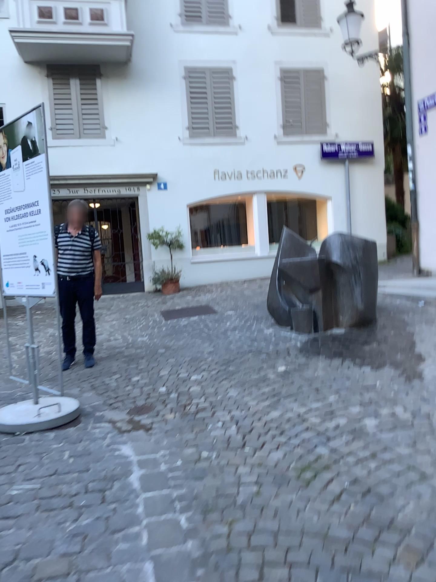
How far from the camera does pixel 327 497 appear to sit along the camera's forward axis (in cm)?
227

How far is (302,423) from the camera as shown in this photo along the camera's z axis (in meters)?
3.12

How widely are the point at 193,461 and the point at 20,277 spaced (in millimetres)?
2040

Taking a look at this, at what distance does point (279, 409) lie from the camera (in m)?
3.38

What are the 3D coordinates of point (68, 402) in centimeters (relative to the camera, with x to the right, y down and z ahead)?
(-115, 91, 373)

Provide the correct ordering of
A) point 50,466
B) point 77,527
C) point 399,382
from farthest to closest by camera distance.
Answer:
point 399,382 → point 50,466 → point 77,527

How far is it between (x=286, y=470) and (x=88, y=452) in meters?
1.24

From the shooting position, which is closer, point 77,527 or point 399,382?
point 77,527

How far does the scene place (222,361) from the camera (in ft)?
15.4

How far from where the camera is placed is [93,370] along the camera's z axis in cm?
491

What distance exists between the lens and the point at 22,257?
3.82 meters

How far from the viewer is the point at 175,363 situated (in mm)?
4832

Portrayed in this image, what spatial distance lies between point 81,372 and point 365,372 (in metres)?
2.74

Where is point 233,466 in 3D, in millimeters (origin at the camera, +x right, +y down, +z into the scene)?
(93, 1003, 2662)

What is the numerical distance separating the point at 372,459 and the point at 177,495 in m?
1.06

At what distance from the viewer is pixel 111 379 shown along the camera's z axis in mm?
4570

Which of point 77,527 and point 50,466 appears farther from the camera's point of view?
point 50,466

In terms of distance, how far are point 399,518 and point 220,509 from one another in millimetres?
793

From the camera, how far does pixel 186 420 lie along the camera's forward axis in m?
3.41

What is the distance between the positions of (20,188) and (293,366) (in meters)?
2.71

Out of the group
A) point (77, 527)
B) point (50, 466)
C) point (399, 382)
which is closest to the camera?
point (77, 527)

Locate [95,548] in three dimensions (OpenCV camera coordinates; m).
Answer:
(-0.51, 1.11, 2.02)
